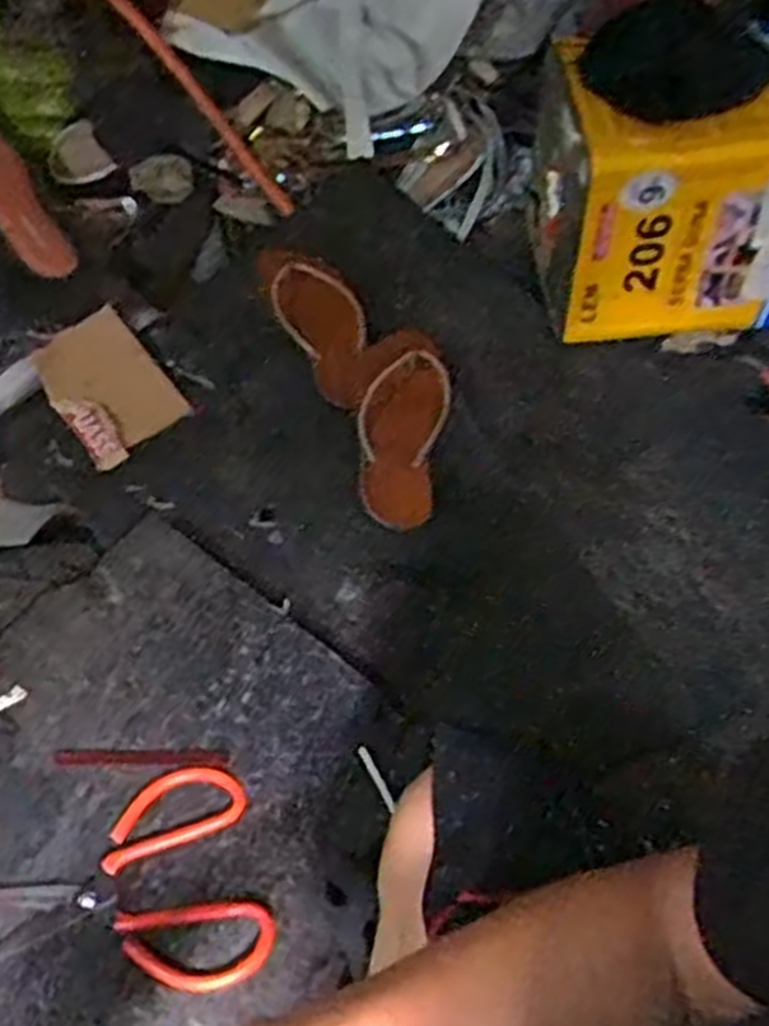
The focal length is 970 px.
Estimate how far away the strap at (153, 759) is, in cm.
76.6
